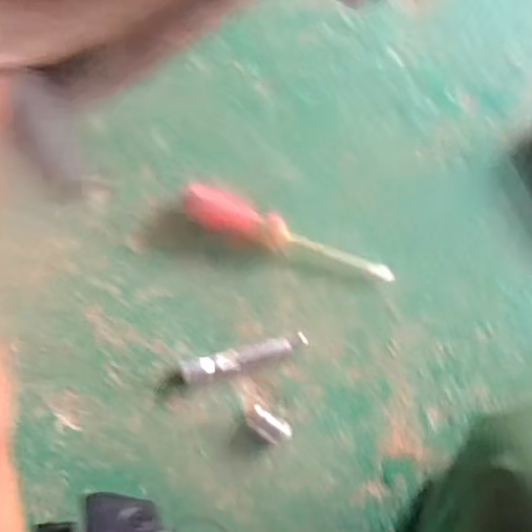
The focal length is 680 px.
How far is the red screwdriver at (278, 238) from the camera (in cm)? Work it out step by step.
Opposite edges: (180, 197), (393, 273)
Real size parallel to the image plane ≈ 22.2 cm
Size in pixels = √((393 − 180)² + (273 − 197)²) = 226 px
Depth = focal length × real size / size in pixels = 680 × 22.2 / 226 = 66.8 cm
